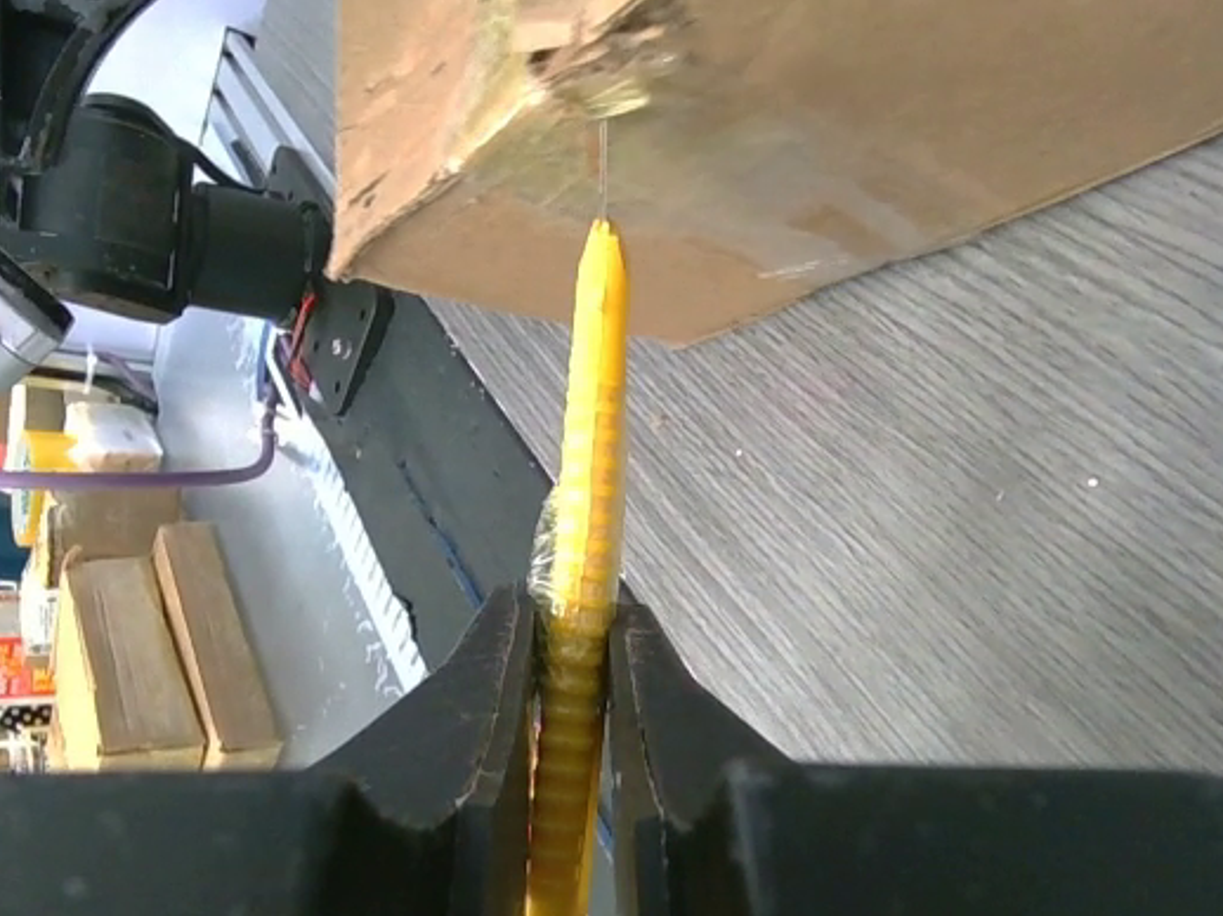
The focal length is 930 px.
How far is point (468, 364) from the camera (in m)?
0.373
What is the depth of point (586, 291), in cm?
13.2
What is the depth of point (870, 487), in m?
0.217
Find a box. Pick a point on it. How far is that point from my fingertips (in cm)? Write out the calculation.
Where the fingertips would meet: at (574, 616), depth ≈ 14.9 cm
Box: at (832, 109), depth ≈ 14.4 cm
Forward = object depth - fingertip depth = 14.4 - 14.9 = -0.5 cm
Right of the fingertips ≈ 4.1 cm
Down from the fingertips ≈ -8.0 cm
Total distance = sqrt(forward^2 + right^2 + down^2) = sqrt((-0.5)^2 + 4.1^2 + (-8.0)^2) = 9.0 cm
